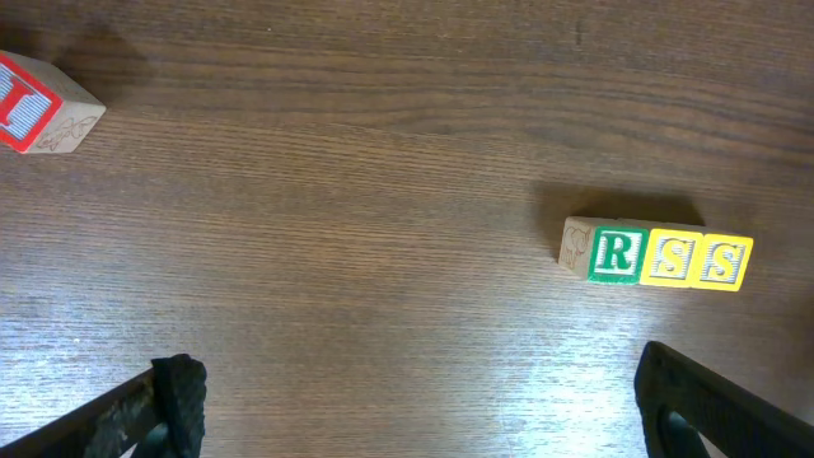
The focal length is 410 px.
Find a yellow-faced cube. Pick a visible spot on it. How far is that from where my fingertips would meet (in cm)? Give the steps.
Where the fingertips would meet: pixel (403, 375), depth ≈ 9.5 cm
Yellow-faced cube: pixel (725, 253), depth ≈ 21.8 cm
Forward = object depth − fingertip depth = 21.8 − 9.5 = 12.3 cm
Right of the fingertips ≈ 17.0 cm
Down from the fingertips ≈ -2.1 cm
Straight-line distance = √(forward² + right² + down²) = √(12.3² + 17.0² + (-2.1)²) = 21.1 cm
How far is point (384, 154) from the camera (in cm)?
21.7
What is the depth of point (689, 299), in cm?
25.6
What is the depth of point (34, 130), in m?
0.168
